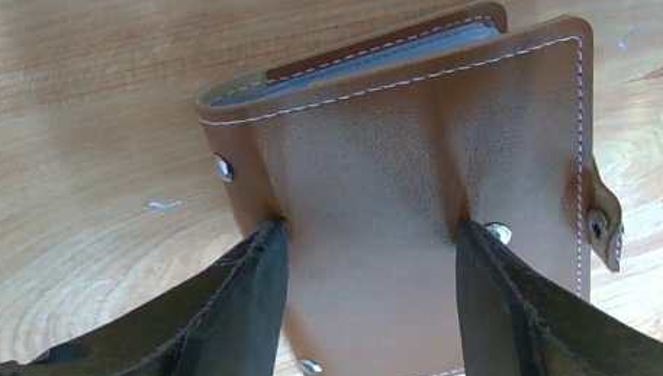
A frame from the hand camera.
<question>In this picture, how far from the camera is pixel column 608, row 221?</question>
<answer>About 0.148 m.</answer>
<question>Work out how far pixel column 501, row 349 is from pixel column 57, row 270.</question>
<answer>Close to 0.101 m.</answer>
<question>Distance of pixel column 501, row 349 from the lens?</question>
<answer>The camera is 0.094 m from pixel column 501, row 349.</answer>
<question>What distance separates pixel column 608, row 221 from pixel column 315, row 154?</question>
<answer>Roughly 0.073 m in a straight line.</answer>
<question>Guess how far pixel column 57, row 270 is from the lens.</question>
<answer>Approximately 0.145 m.</answer>
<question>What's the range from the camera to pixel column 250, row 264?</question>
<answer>I'd estimate 0.112 m.</answer>
